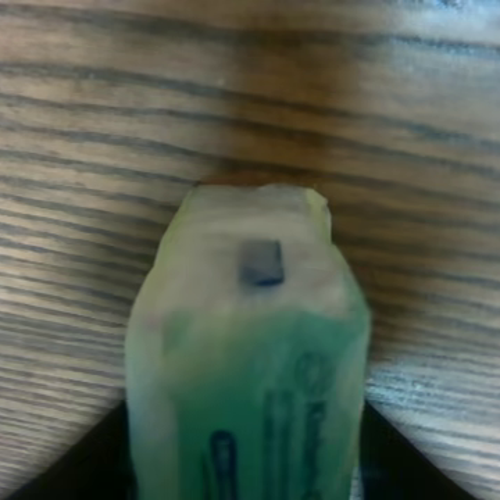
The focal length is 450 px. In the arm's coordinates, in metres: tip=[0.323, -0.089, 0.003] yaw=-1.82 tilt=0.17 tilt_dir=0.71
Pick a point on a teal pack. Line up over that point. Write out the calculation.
Teal pack: at (249, 331)
Going straight down, the gripper lands at: (251, 378)
Error right in the picture ≈ 0.005 m
Error up in the picture ≈ 0.033 m
Picture right, in the arm's axes = (cos(yaw), sin(yaw)) = (cos(-1.82), sin(-1.82)) = (-0.247, -0.969)
Picture up, in the arm's axes = (-sin(yaw), cos(yaw)) = (0.969, -0.247)
Move = error right * picture right + error up * picture up = 0.005 * (-0.247, -0.969) + 0.033 * (0.969, -0.247) = (0.031, -0.013) m
Goal = tip + move = (0.323, -0.089) + (0.031, -0.013) = (0.354, -0.102) m
Length of the move = sqrt(0.031^2 + (-0.013)^2) = 0.034 m
Lined up to begin with (within 0.02 m)? 0.034 >= 0.02, so no
